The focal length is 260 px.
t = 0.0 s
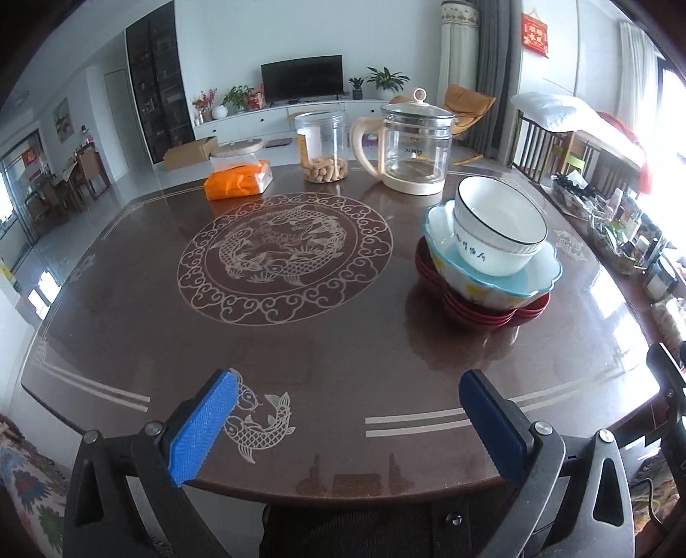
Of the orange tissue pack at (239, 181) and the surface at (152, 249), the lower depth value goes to the surface at (152, 249).
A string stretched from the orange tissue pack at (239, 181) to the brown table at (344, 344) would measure 44.4cm.
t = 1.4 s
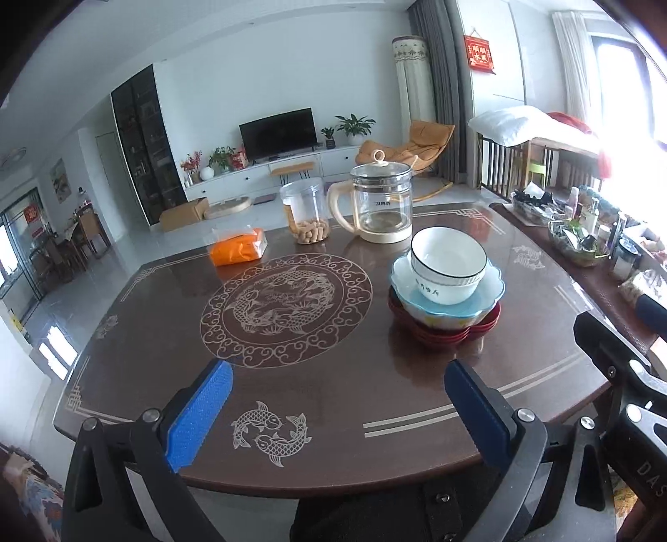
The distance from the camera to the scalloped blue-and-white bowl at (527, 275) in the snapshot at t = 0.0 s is 24.8cm.
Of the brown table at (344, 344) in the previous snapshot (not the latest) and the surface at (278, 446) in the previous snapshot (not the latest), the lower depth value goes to the surface at (278, 446) in the previous snapshot (not the latest).
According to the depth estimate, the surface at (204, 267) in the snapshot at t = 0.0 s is 37.9cm from the camera.
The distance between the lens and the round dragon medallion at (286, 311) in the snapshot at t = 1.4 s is 47.9cm.
